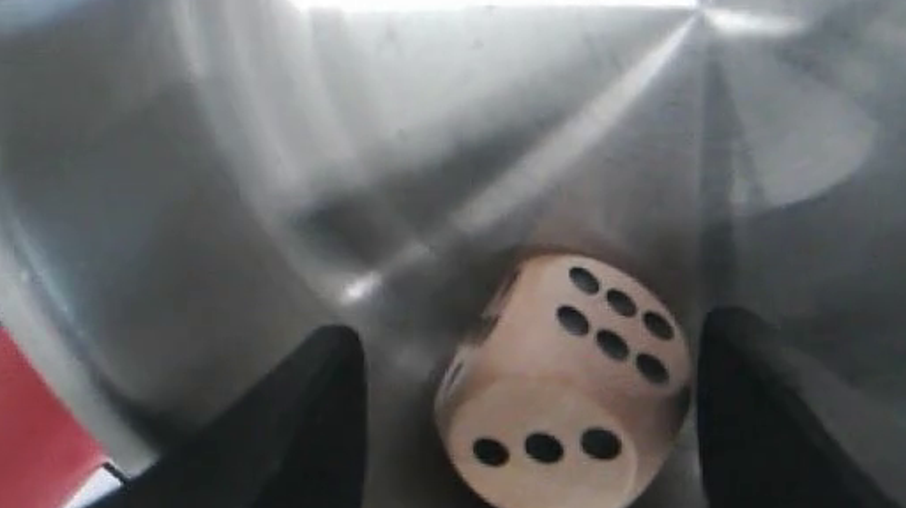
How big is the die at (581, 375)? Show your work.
Real span ≈ 3.8 cm
Endpoints: (492, 503), (644, 286)
Span in pixels = √((644 − 492)² + (503 − 286)²) = 265 px
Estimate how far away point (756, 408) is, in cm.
9.5
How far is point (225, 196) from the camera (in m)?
0.14
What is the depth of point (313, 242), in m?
0.14
